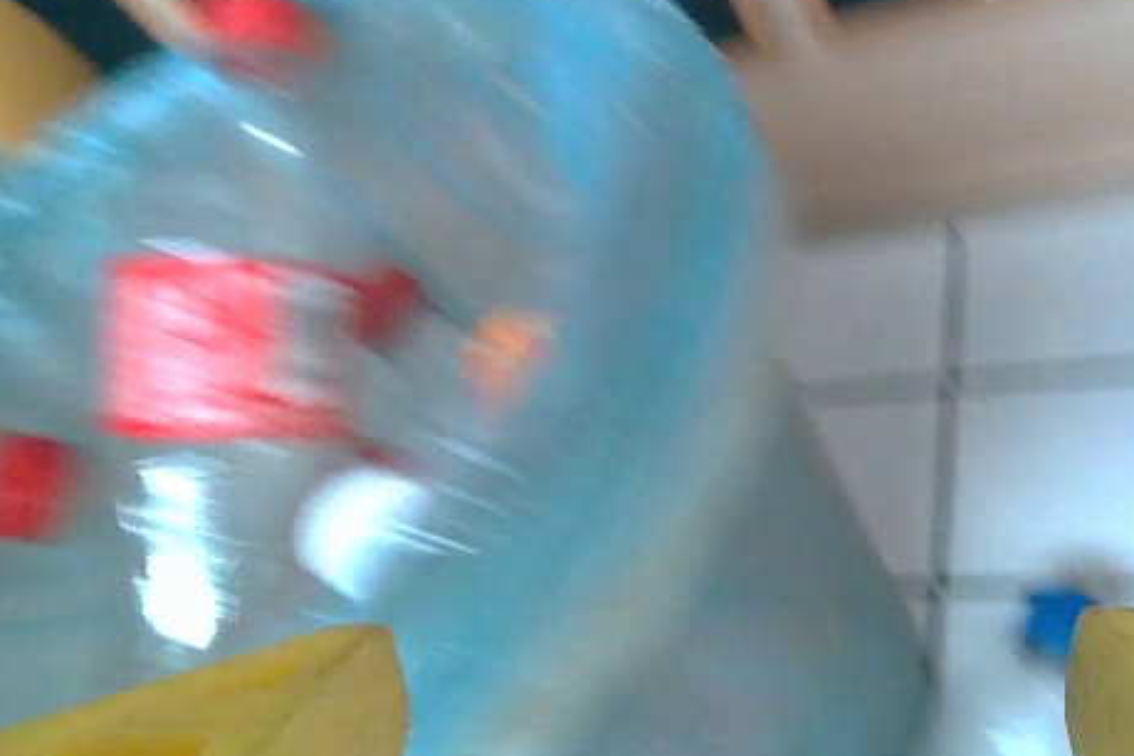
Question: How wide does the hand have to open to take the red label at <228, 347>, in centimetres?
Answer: 6.6

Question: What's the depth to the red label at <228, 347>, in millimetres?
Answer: 248

